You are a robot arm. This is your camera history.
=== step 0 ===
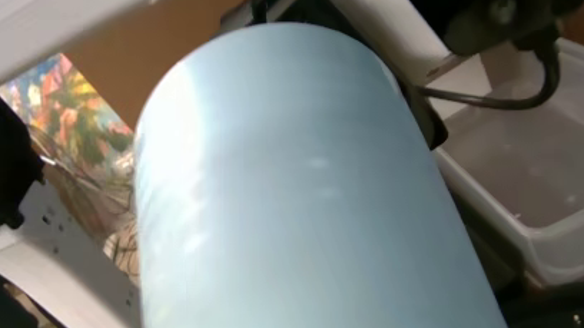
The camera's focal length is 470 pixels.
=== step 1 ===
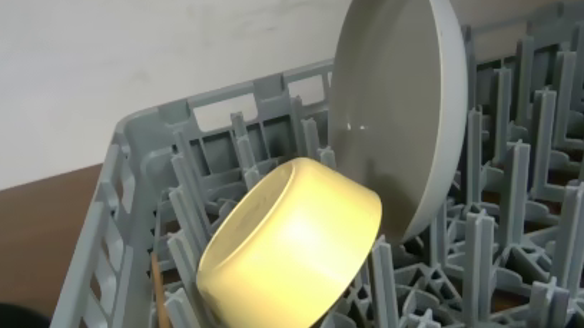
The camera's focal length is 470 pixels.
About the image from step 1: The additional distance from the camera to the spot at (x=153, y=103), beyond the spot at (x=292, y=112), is 129 mm.
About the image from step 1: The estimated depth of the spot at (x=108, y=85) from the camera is 577 mm.
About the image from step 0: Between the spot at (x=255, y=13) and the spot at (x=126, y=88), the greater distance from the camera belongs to the spot at (x=126, y=88).
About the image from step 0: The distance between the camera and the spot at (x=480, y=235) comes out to 514 mm.
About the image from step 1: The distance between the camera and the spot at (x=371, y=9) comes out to 335 mm.
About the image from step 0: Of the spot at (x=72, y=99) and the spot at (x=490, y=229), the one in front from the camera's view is the spot at (x=490, y=229).
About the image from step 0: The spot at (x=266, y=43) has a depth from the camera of 93 mm.
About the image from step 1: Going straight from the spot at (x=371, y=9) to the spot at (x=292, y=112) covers 156 mm.
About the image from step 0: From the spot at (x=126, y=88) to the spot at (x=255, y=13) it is 704 mm.
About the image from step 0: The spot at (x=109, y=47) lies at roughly 762 mm from the camera.
